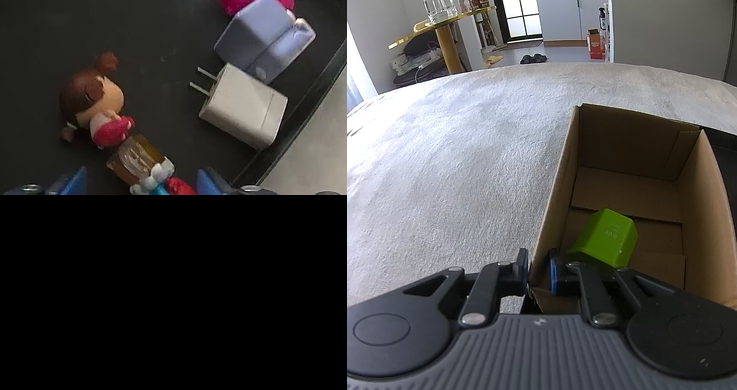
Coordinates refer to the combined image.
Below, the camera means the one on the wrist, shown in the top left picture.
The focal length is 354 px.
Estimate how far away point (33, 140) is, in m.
0.171
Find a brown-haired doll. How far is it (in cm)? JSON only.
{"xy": [91, 102], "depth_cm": 16.3}
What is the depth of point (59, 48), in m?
0.197
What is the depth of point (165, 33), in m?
0.217
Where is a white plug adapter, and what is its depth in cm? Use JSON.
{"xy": [243, 112], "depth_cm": 18.5}
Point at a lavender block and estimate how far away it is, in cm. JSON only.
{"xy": [262, 38], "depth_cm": 18.4}
